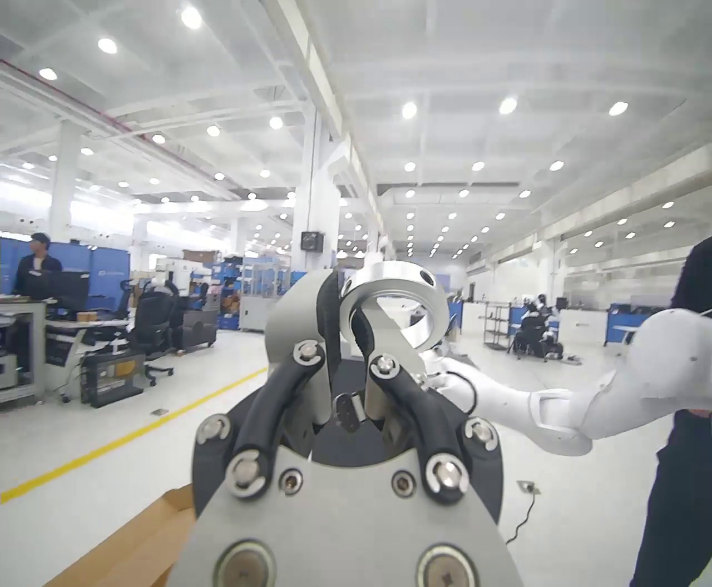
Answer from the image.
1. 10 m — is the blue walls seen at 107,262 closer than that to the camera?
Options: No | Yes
Yes
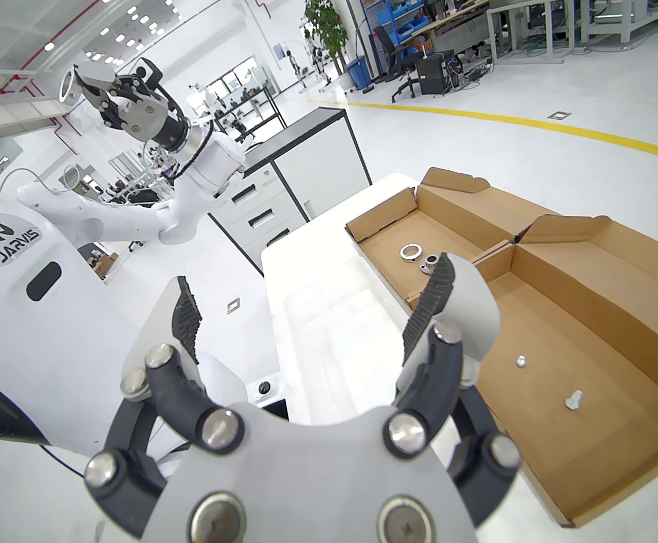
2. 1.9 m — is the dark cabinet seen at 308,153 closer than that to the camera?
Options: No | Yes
Yes
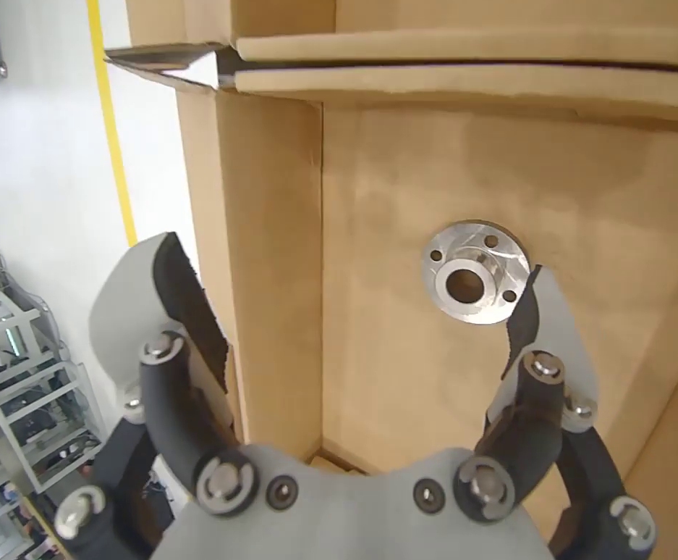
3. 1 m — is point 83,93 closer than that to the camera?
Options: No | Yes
No
